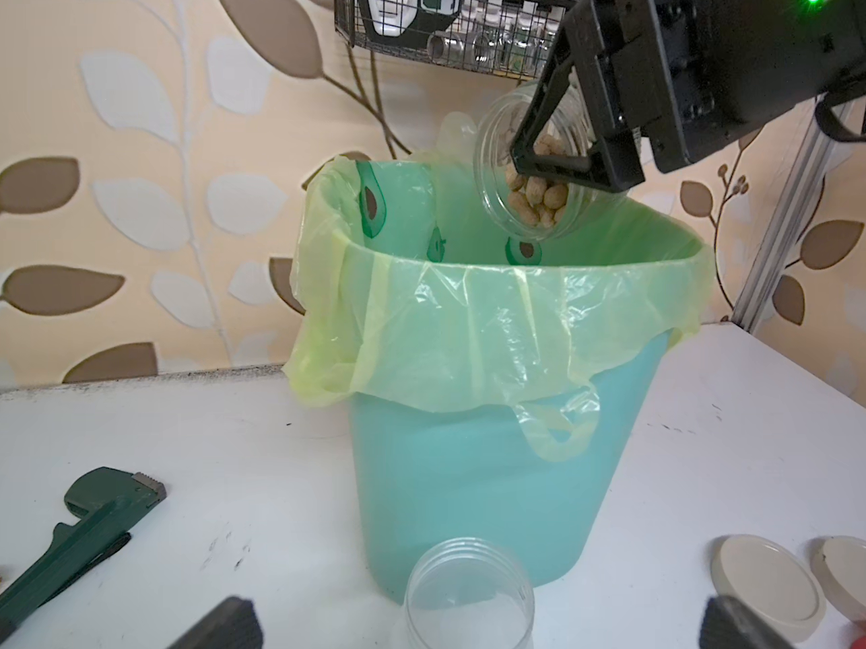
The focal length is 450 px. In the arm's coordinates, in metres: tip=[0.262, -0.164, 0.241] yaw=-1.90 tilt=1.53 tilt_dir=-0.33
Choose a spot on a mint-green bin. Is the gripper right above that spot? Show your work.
Mint-green bin: at (486, 485)
Where the gripper would land: below the image
Offset right in the image: about 0.015 m
Offset up in the image: about 0.138 m
Image right, in the arm's axes = (cos(yaw), sin(yaw)) = (cos(-1.90), sin(-1.90)) = (-0.323, -0.946)
Image up, in the arm's axes = (-sin(yaw), cos(yaw)) = (0.946, -0.323)
Move = offset right * image right + offset up * image up = 0.015 * (-0.323, -0.946) + 0.138 * (0.946, -0.323) = (0.126, -0.059) m
New position = tip + move = (0.262, -0.164) + (0.126, -0.059) = (0.388, -0.223) m
Length of the move = sqrt(0.126^2 + (-0.059)^2) = 0.139 m
Lined up (within 0.02 m)? 0.139 >= 0.02, so no
